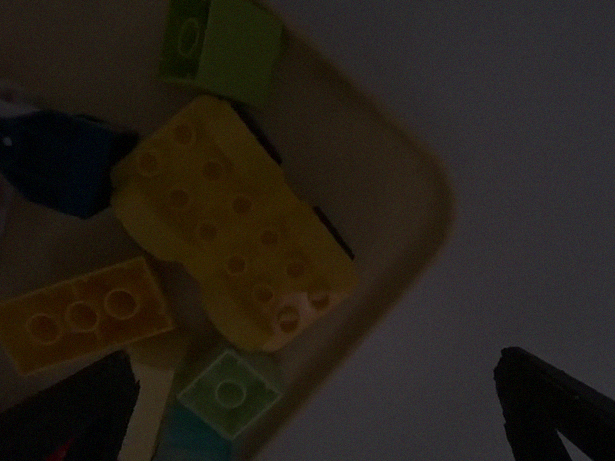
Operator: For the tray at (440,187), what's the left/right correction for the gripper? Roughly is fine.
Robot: right: 0.05 meters
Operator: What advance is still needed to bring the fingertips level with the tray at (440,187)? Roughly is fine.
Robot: around 0.09 meters
